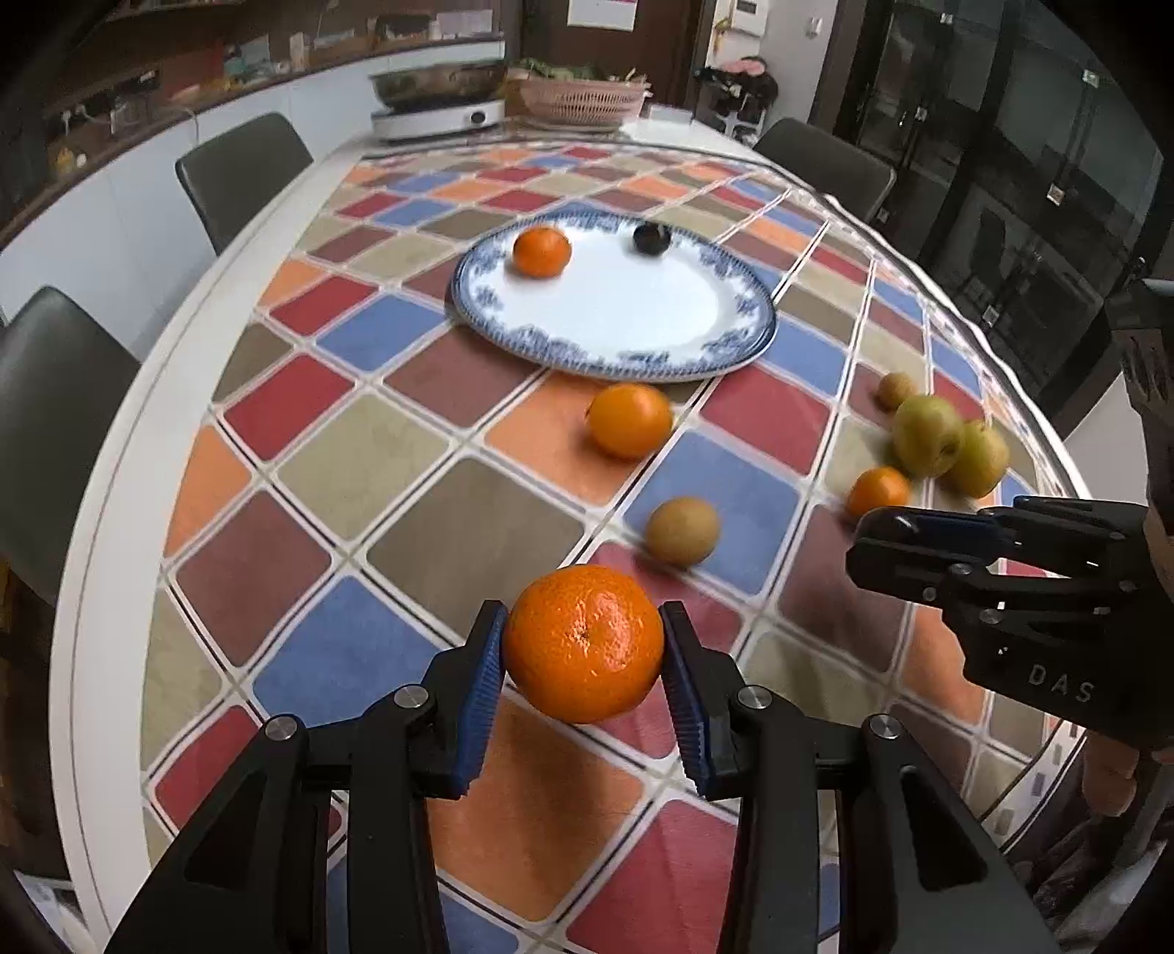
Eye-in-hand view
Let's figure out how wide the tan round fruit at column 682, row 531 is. ~0.028 metres
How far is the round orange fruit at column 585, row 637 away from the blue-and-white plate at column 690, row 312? ~0.250 metres
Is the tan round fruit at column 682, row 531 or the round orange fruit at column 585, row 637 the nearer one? the round orange fruit
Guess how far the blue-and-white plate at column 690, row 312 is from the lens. ~0.276 metres
